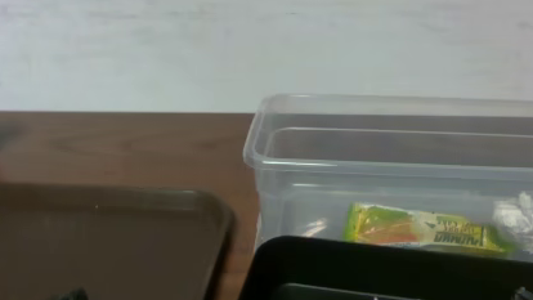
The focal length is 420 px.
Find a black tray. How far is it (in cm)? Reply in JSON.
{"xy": [317, 278], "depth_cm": 32.2}
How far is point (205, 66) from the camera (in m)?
0.589
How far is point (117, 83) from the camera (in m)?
0.607
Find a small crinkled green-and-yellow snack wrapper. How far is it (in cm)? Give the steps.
Pixel: (383, 225)
Edges: (348, 221), (499, 237)
Apparent size = √((499 - 348)² + (237 - 221)²) = 152 px
True size ≈ 11.8 cm
Depth = focal length × true size / apparent size = 420 × 11.8 / 152 = 32.6 cm
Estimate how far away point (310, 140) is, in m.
0.404
